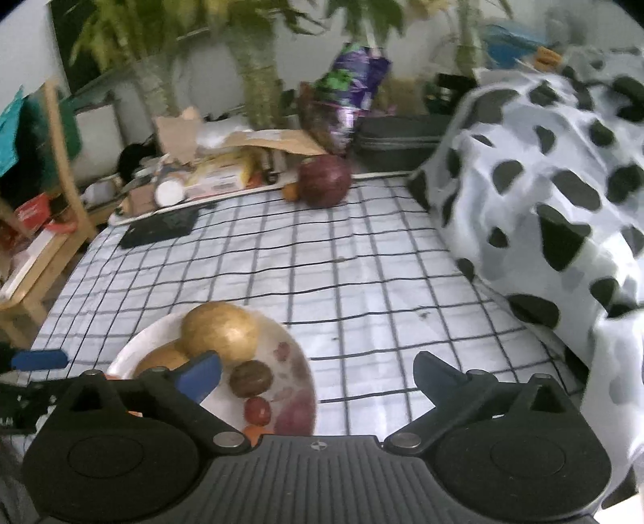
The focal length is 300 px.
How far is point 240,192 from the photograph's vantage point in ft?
1.510

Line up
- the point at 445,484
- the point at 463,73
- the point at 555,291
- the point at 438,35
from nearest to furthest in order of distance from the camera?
the point at 445,484
the point at 555,291
the point at 463,73
the point at 438,35

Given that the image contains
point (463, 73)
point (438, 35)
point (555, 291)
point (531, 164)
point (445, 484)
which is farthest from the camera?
point (438, 35)

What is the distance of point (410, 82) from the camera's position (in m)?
0.611

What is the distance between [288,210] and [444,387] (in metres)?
0.370

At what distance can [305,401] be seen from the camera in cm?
20.1

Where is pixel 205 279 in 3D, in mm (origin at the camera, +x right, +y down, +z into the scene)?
(-135, -2, 346)

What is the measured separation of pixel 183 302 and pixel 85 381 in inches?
10.58

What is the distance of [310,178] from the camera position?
0.380m

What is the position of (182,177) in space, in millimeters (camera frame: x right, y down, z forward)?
(-248, -189, 494)

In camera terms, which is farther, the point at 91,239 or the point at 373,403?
the point at 91,239

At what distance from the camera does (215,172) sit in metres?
0.494

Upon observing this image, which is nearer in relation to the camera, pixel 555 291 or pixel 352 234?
pixel 555 291

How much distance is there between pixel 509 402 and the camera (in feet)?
0.234

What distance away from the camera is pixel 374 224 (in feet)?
1.208

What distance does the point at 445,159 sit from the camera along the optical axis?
1.148ft

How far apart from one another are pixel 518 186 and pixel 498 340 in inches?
7.21

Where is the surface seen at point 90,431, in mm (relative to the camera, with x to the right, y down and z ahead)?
(-51, 34, 47)

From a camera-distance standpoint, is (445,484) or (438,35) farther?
(438,35)

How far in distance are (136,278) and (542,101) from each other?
2.054 feet

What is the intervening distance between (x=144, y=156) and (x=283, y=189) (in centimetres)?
68.2

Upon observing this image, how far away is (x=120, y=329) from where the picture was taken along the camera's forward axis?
305 mm

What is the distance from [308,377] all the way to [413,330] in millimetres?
105
